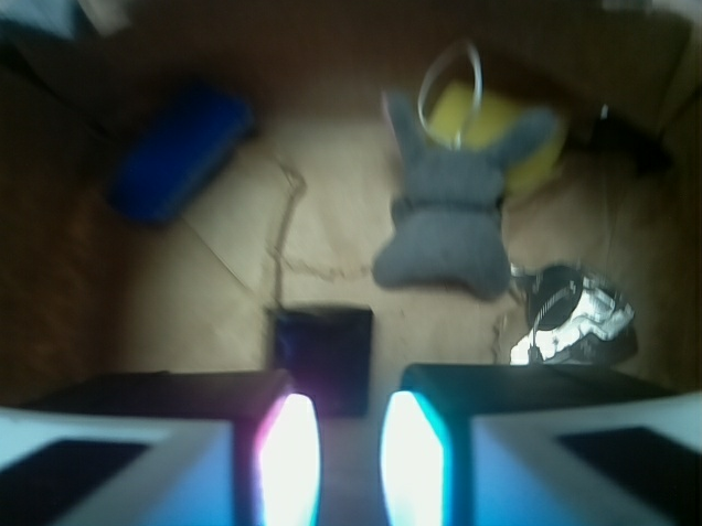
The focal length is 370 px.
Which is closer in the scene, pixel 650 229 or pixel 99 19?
pixel 99 19

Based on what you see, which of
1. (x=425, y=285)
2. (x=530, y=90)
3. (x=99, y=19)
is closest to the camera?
(x=99, y=19)

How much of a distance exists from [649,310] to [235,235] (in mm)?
191

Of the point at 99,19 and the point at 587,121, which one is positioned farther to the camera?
the point at 587,121

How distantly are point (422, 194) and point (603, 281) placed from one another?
0.311 ft

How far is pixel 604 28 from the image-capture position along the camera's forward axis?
0.302 ft

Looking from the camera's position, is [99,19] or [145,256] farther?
[145,256]

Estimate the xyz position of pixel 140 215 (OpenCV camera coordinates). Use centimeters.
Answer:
(-9.2, -2.1, 15.3)

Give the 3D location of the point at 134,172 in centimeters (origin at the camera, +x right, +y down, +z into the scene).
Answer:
(-9.5, -4.0, 15.3)

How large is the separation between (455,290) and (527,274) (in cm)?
3.3

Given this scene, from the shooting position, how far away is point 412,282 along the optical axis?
17.1 cm

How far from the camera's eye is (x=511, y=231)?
6.73 inches

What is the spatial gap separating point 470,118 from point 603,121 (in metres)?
0.070

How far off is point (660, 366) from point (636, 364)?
1.0 cm

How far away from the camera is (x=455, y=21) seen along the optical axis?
0.125m

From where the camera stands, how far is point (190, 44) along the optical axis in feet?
0.431

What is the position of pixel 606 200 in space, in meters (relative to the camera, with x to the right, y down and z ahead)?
(0.118, -0.029, 0.166)

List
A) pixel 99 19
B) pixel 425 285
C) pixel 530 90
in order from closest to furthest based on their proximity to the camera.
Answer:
pixel 99 19 → pixel 530 90 → pixel 425 285

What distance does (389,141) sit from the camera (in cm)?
17.7

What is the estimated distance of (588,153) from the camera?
6.61 inches

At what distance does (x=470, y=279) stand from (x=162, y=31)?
147mm

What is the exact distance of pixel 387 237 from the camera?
174 millimetres

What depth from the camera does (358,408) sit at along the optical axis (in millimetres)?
161
